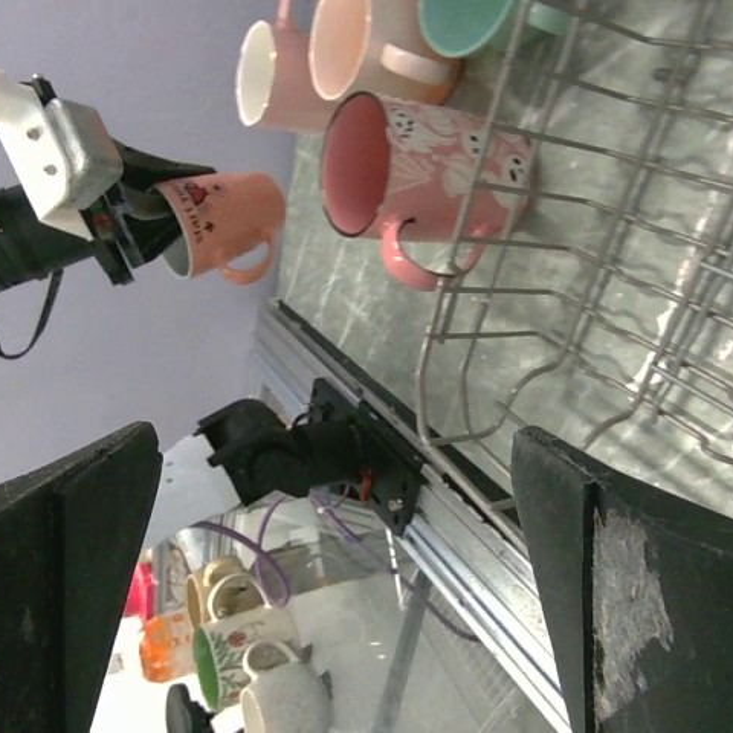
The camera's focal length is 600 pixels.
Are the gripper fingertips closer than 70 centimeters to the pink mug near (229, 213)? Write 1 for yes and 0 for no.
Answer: 1
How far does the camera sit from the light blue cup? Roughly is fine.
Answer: It's 40 centimeters away.
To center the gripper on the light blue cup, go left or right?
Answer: That's right.
